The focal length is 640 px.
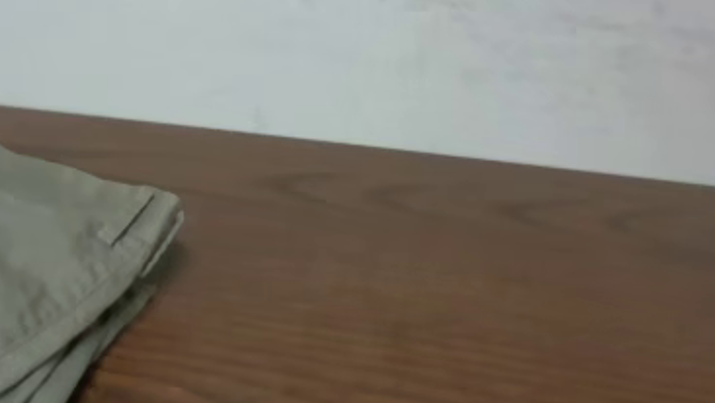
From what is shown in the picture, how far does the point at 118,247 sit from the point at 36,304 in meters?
0.06

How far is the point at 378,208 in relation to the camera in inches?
20.03

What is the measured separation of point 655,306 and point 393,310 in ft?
0.62

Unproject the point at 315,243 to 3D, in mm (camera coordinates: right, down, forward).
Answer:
(-30, 30, 452)

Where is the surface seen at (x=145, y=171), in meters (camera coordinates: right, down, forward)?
(-0.173, -0.024, 0.512)

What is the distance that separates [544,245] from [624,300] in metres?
0.07

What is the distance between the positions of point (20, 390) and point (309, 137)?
0.38 meters

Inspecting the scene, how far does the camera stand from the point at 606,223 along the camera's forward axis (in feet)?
1.76

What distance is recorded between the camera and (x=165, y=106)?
0.59m

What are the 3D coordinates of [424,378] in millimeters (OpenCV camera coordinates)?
(37, 98, 347)

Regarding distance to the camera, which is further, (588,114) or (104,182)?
(588,114)

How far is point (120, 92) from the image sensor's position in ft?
1.92

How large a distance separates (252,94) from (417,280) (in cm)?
25.8

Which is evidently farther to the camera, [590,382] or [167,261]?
[167,261]

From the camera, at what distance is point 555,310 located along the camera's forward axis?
1.380 feet

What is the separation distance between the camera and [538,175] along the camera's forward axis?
608 millimetres

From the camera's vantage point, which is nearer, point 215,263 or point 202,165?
point 215,263

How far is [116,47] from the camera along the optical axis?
1.856 ft

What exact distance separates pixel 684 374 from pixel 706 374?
15mm

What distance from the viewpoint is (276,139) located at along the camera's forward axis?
0.60 meters

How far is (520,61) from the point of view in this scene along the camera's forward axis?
57.6 cm

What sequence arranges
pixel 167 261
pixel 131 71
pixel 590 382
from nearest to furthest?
pixel 590 382 → pixel 167 261 → pixel 131 71

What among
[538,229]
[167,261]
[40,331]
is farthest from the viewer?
[538,229]
